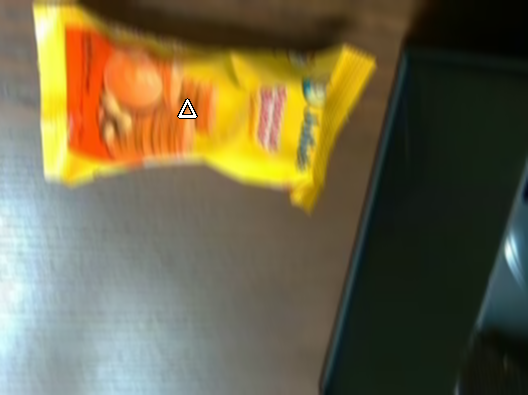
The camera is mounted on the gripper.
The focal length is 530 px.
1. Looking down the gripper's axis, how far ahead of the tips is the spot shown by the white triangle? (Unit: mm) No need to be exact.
105
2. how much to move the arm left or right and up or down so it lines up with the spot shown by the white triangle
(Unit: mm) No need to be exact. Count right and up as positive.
(-9, 8)
